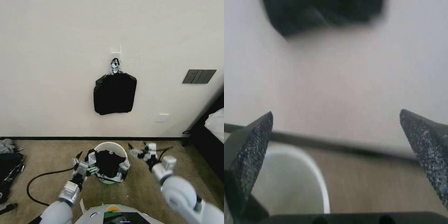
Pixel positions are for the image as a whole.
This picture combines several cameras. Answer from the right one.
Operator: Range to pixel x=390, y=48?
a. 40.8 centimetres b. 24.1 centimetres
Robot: a. 40.8 centimetres
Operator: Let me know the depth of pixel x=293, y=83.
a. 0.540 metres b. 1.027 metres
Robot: a. 0.540 metres
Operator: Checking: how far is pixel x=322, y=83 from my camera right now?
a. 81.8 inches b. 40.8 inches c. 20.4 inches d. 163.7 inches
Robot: c. 20.4 inches
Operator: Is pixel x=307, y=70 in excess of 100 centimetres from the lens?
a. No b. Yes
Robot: a. No
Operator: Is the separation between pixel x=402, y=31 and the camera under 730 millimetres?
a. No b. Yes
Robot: b. Yes
